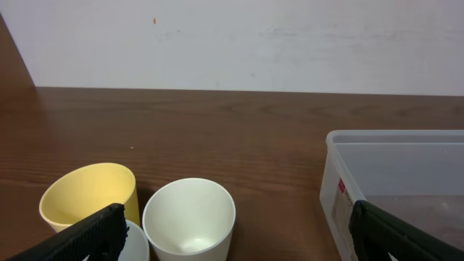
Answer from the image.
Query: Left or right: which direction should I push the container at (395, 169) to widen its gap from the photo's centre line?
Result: Right
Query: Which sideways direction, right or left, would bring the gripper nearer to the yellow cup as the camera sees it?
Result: Left
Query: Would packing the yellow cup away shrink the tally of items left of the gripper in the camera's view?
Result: Yes
